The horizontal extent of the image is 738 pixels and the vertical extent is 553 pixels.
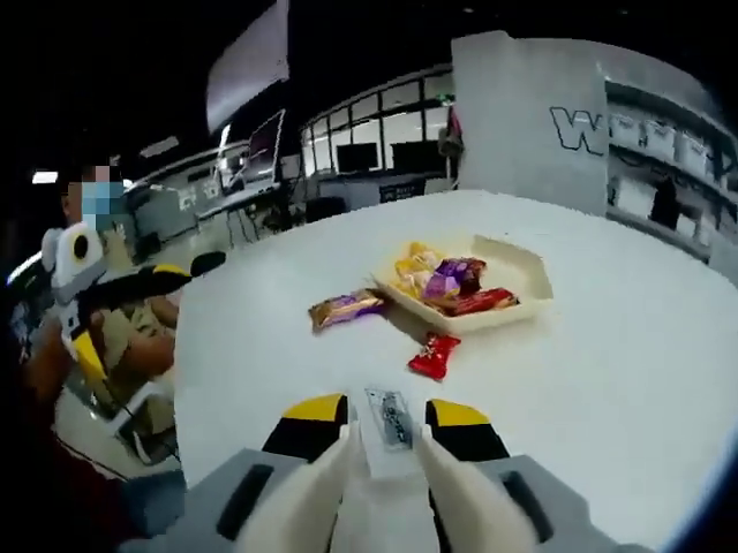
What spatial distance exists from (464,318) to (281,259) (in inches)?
14.66

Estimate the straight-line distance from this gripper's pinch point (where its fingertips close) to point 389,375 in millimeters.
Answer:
61

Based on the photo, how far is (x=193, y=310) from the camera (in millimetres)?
307

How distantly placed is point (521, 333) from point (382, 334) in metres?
0.137

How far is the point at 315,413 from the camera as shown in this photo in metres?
0.084

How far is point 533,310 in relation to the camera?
19.8 centimetres

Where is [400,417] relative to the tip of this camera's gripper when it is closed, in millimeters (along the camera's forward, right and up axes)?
(23, 1, -33)

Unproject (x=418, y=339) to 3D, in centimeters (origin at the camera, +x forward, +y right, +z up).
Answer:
(22.0, 3.2, -4.6)

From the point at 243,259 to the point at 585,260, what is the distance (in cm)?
69.6

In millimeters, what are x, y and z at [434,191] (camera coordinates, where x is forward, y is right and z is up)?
(2478, 557, 1071)

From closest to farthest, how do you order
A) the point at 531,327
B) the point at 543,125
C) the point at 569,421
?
the point at 569,421, the point at 531,327, the point at 543,125

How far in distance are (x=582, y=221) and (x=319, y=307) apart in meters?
0.816

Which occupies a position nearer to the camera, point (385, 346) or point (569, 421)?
point (569, 421)

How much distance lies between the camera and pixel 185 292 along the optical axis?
374 mm

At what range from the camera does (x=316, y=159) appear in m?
5.045

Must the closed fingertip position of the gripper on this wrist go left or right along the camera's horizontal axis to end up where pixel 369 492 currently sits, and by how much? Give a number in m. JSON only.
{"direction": "left", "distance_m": 0.019}

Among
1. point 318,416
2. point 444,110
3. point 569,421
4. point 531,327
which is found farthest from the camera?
point 444,110

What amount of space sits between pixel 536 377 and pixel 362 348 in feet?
0.508

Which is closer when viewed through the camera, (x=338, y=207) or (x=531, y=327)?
(x=531, y=327)

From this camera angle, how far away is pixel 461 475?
5.2 cm

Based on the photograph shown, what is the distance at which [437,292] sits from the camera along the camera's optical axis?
23.5cm

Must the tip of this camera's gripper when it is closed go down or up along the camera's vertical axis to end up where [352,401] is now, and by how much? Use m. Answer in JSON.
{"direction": "down", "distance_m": 0.028}

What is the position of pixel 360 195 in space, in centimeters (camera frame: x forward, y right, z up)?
(231.5, -23.1, 94.9)

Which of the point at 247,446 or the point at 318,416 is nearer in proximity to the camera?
the point at 318,416

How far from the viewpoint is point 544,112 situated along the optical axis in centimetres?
153.0

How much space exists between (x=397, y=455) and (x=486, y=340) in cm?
13.1

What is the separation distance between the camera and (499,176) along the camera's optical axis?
7.164 ft
